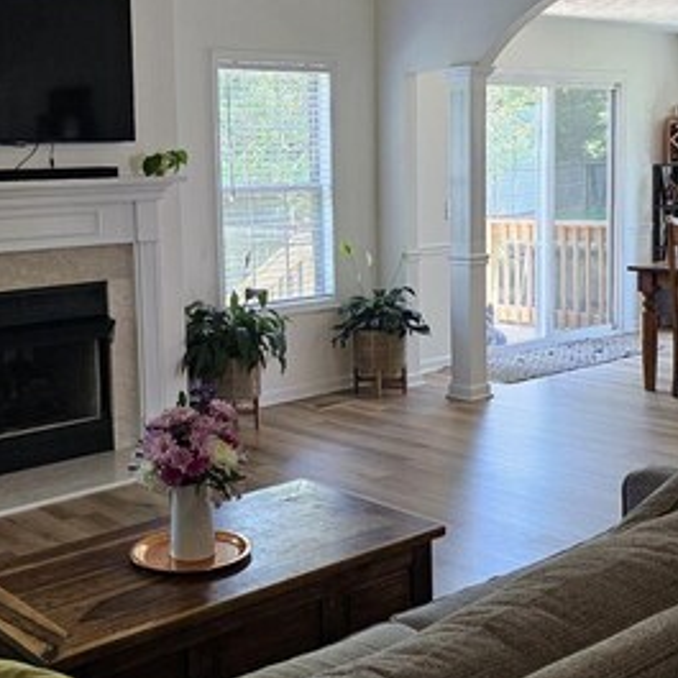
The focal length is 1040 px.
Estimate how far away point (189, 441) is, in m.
2.510
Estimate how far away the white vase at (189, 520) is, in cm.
256.8
